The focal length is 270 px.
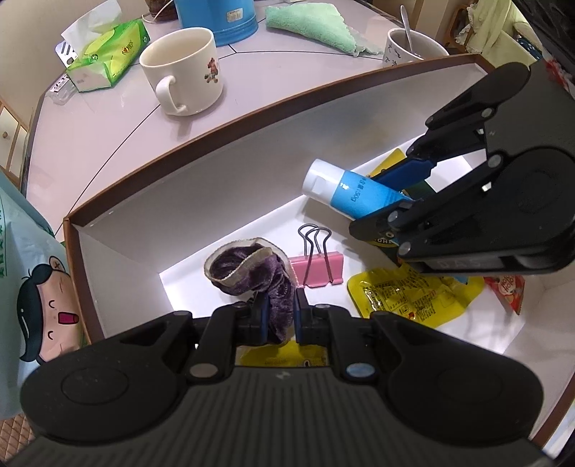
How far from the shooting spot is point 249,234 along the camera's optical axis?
218 mm

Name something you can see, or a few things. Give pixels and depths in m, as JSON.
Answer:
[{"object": "crumpled purple scrunchie", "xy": [251, 272], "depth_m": 0.137}, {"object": "white box", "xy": [223, 201], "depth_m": 0.170}]

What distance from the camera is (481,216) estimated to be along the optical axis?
0.253ft

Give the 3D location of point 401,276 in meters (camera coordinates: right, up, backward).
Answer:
(0.095, -0.038, -0.195)

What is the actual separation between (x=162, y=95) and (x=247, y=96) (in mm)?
114

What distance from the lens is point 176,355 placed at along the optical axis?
7.2 centimetres

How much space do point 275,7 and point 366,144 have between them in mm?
346

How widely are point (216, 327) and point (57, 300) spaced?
0.124 m

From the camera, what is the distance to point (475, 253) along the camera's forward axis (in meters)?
0.073

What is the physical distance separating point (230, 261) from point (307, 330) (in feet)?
0.225

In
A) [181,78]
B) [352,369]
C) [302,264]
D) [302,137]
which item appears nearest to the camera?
[352,369]

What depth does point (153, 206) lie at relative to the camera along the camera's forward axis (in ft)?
0.440

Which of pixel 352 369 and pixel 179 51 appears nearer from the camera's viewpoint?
pixel 352 369

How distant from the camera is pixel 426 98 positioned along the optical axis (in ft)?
0.608

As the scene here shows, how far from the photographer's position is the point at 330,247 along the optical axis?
0.214 meters

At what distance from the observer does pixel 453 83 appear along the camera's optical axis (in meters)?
0.182

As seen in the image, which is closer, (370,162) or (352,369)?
(352,369)

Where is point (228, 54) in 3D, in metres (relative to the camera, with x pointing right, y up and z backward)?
(-0.080, 0.258, -0.330)
